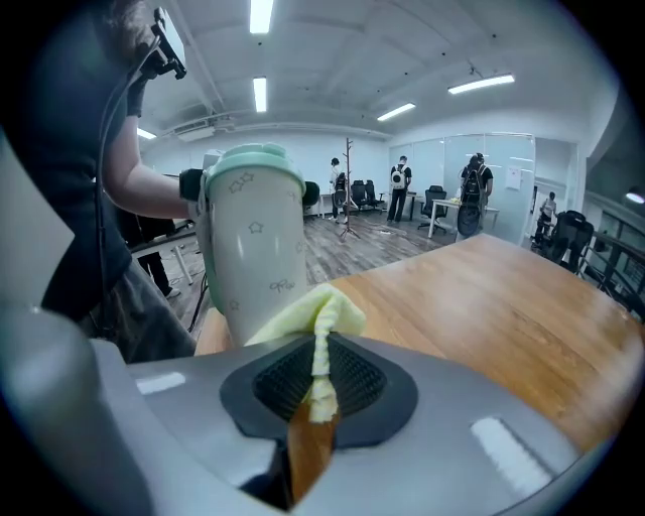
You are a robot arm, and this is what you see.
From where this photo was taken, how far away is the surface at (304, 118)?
333.0 centimetres.
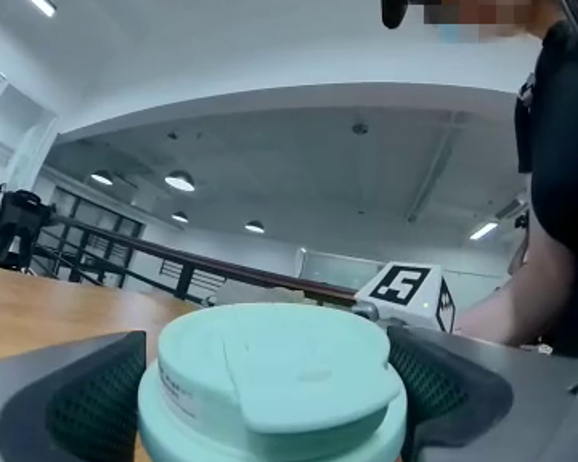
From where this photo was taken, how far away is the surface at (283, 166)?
456.7 centimetres.
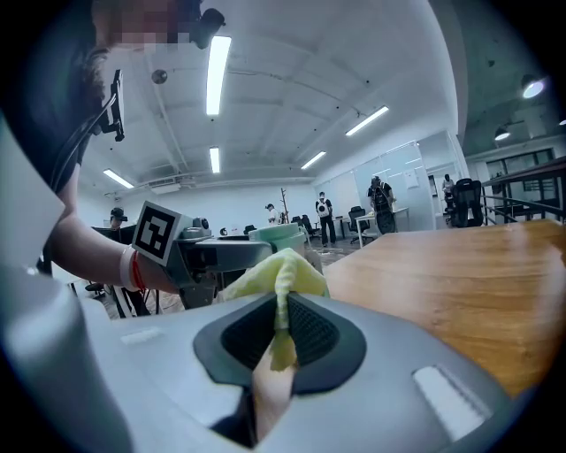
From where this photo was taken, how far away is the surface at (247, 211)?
498.6 centimetres.
